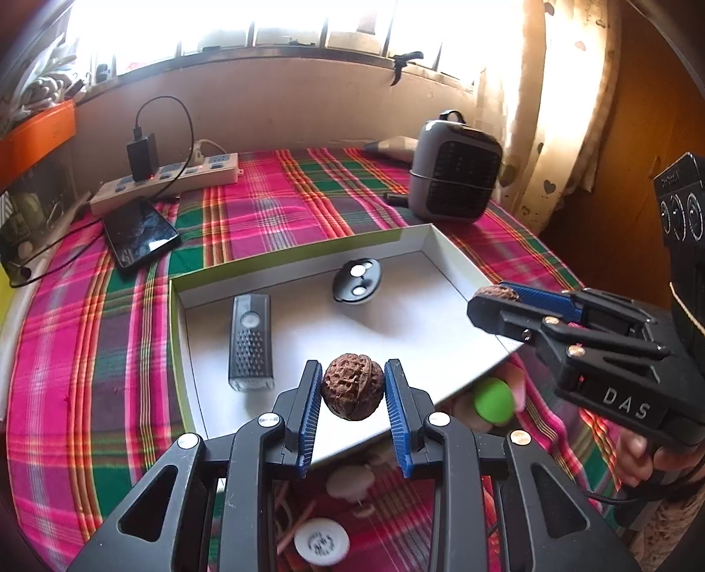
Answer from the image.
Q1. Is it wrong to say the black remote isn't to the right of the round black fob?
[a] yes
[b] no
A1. [b]

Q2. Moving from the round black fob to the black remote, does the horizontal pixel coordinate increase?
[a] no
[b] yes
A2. [a]

